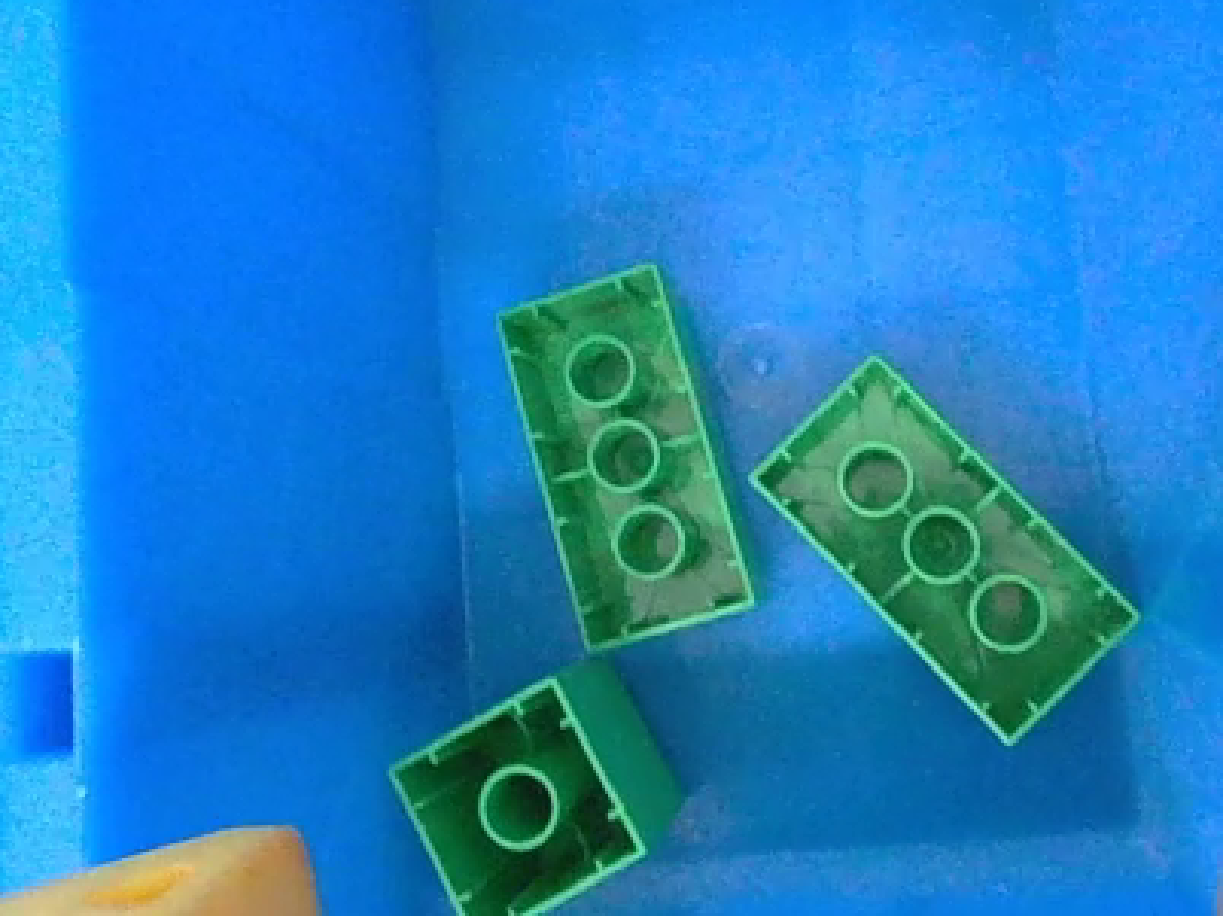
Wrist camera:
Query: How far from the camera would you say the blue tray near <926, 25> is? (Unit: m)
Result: 0.23m
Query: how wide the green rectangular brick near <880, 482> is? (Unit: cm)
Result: 3cm
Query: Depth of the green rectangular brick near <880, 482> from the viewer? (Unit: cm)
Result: 21cm
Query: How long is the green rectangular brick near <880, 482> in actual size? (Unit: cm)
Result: 6cm
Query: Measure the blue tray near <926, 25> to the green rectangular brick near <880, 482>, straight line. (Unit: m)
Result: 0.09m
